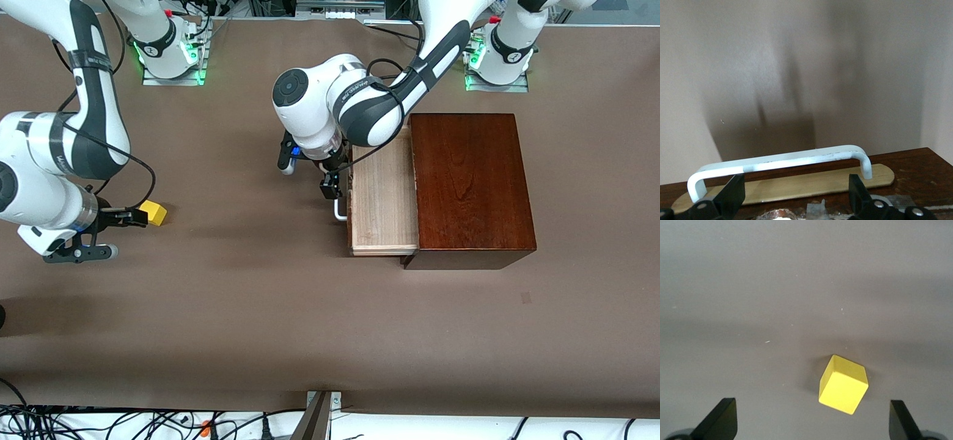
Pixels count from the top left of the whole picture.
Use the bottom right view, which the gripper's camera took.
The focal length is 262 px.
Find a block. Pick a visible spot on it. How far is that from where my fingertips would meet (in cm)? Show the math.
Where the fingertips would meet: pixel (815, 406), depth ≈ 16.4 cm
Block: pixel (842, 384), depth ≈ 32.7 cm
Forward = object depth - fingertip depth = 32.7 - 16.4 = 16.3 cm
Right of the fingertips ≈ 2.3 cm
Down from the fingertips ≈ 3.2 cm
Total distance = sqrt(forward^2 + right^2 + down^2) = sqrt(16.3^2 + 2.3^2 + 3.2^2) = 16.8 cm
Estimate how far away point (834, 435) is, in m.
0.409
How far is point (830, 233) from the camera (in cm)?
32.2
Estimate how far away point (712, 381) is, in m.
0.381
